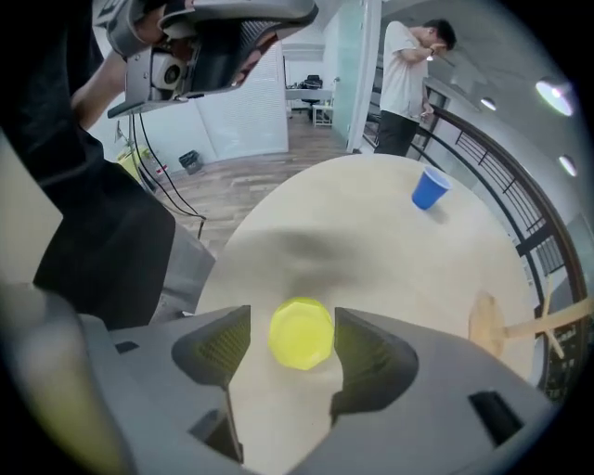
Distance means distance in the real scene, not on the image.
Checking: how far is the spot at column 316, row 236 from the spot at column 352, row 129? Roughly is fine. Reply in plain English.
As the crow flies, the spot at column 316, row 236 to the spot at column 352, row 129 is 2.12 m.

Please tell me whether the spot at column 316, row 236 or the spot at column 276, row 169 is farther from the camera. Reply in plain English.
Depth comparison of the spot at column 316, row 236 and the spot at column 276, row 169: the farther is the spot at column 276, row 169.

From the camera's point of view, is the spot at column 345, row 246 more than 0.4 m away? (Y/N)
N

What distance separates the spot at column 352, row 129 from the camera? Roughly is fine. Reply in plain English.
As far as I can tell, the spot at column 352, row 129 is 1.54 m from the camera.

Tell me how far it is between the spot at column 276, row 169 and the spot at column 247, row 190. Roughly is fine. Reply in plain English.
Measured point to point, the spot at column 276, row 169 and the spot at column 247, row 190 are 0.49 m apart.

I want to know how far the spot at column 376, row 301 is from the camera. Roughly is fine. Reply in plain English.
The depth of the spot at column 376, row 301 is 0.17 m.

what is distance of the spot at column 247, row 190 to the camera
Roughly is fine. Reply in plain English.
As far as I can tell, the spot at column 247, row 190 is 1.49 m from the camera.

